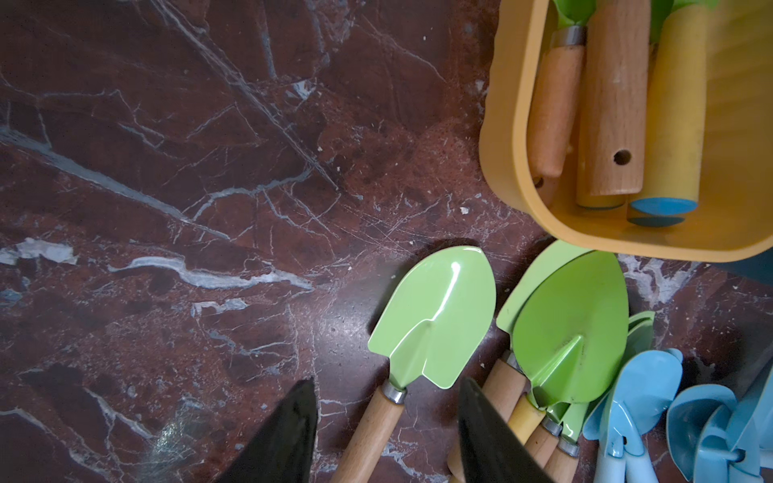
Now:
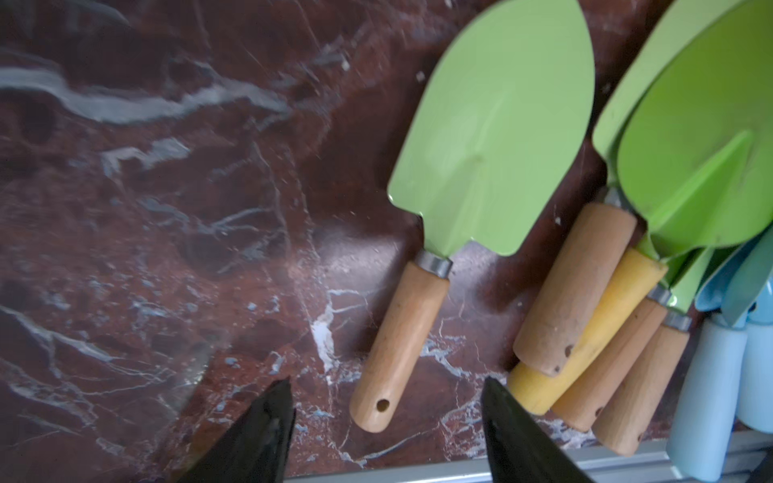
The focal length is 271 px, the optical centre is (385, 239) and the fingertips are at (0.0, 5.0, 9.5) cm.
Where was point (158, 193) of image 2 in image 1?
[220, 328]
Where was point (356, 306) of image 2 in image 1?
[338, 412]
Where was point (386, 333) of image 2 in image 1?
[357, 440]
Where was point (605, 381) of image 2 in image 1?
out of view
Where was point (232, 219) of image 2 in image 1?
[264, 347]
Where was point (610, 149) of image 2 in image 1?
[509, 329]
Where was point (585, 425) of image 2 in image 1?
out of view
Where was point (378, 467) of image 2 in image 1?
out of view
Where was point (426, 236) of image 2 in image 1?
[391, 371]
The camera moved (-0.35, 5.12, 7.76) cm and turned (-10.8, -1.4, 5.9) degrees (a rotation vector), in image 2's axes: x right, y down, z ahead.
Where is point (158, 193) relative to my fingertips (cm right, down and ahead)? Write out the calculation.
Match in image 1: (220, 328)
Lens distortion: small, but non-square pixels can throw off triangulation
Depth by eye ≈ 12.0 cm
Right of the camera = (x - centre x) × depth / focal length = (158 - 385) × 12.0 / 271 = -10.1 cm
Down from the camera = (y - centre y) × depth / focal length = (193 - 239) × 12.0 / 271 = -2.0 cm
From the fingertips = (right, down, depth) - fingertips = (-10.1, -2.0, 12.0) - (0.0, 5.0, 9.5) = (-10.1, -7.0, 2.5) cm
Between the fingers? no
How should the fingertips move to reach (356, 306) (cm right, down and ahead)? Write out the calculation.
Match in image 1: (338, 412)
Lens distortion: small, but non-square pixels can throw off triangulation
Depth by eye ≈ 15.0 cm
Right of the camera ≈ -1.6 cm
Down from the camera ≈ 3.4 cm
From the fingertips = (right, down, depth) - fingertips = (-1.6, 3.4, 15.0) - (0.0, 5.0, 9.5) = (-1.6, -1.6, 5.5) cm
Between the fingers? no
